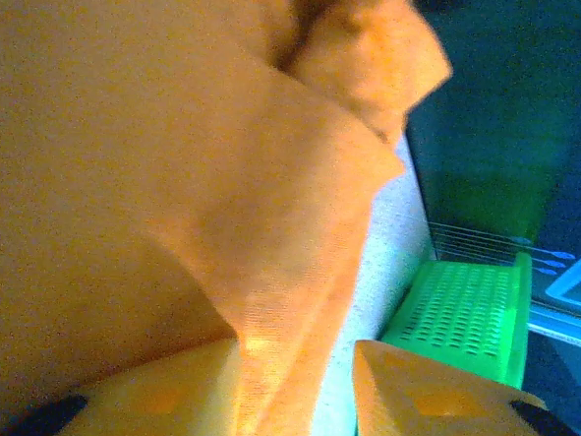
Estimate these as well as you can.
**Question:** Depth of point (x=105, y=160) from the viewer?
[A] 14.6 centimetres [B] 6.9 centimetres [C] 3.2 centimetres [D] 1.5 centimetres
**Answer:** [B]

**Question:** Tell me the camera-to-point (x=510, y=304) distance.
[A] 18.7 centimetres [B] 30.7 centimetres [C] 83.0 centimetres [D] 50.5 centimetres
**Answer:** [B]

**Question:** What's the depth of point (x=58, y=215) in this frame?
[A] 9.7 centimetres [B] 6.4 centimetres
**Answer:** [B]

